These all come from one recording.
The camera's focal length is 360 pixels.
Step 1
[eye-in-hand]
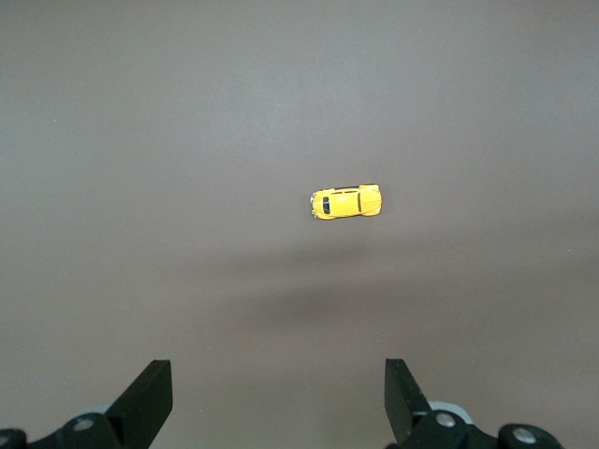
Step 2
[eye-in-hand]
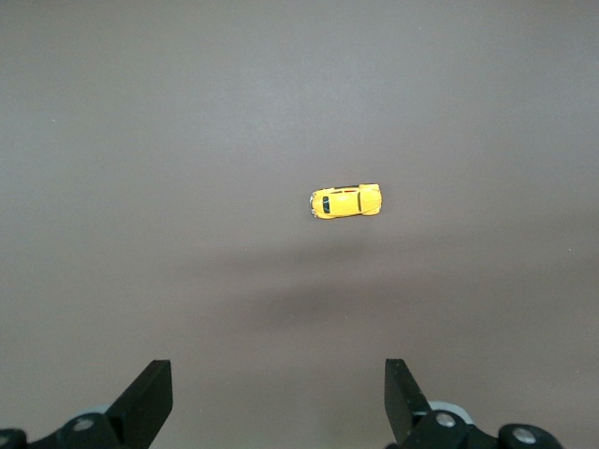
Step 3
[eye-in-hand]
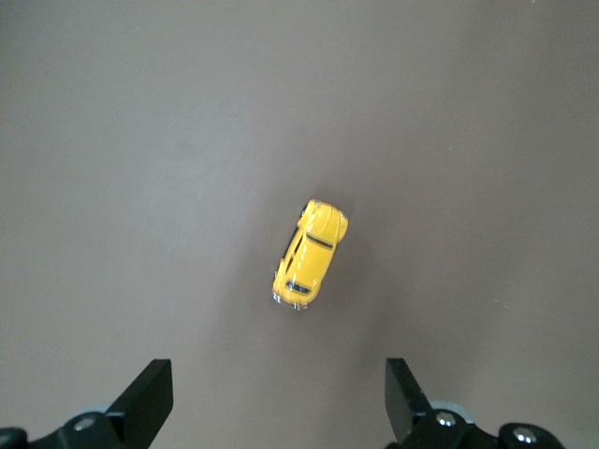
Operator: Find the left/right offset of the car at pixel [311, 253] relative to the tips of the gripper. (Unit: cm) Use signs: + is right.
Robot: 1.9
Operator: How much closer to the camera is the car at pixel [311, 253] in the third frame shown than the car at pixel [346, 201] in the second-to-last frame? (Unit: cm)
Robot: 19.2
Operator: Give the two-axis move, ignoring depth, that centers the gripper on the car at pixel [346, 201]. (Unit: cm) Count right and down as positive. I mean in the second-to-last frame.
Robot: (7.6, -6.9)
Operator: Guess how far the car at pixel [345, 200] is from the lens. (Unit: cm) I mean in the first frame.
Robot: 54.7
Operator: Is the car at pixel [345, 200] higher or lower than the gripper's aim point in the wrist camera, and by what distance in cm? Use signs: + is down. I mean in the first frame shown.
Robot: -7.0
